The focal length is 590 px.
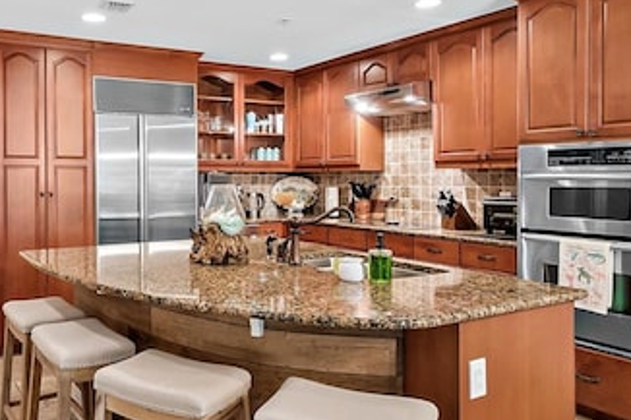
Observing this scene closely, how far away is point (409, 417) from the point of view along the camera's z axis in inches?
66.1

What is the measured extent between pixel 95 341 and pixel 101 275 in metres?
0.25

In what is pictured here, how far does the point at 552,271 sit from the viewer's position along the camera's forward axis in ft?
11.6

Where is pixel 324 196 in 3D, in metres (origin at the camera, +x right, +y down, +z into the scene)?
(0.05, -0.15, 6.14)

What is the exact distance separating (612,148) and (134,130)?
3.23 meters

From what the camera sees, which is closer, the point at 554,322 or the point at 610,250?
the point at 554,322

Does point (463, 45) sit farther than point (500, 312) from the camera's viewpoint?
Yes

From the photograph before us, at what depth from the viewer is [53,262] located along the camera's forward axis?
2.54 m

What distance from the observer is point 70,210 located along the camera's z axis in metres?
4.33

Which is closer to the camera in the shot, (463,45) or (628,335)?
(628,335)

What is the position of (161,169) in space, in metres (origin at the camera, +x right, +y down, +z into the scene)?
(-1.30, -0.34, 4.76)

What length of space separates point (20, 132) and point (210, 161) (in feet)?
6.10

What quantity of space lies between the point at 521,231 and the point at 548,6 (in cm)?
127

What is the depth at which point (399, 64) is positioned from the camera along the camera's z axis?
490cm

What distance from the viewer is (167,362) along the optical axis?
1.91 m

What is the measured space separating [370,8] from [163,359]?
282 centimetres

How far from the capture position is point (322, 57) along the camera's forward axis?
5375 millimetres

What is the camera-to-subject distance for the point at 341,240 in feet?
16.9

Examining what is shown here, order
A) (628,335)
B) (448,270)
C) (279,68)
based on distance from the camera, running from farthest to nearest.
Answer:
1. (279,68)
2. (628,335)
3. (448,270)

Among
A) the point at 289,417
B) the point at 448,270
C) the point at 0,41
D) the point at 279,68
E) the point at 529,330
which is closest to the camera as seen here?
the point at 289,417

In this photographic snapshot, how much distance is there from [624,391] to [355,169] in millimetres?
2702

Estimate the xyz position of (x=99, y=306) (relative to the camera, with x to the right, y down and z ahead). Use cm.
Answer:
(-103, 46, 268)

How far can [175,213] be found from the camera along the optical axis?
4850 mm
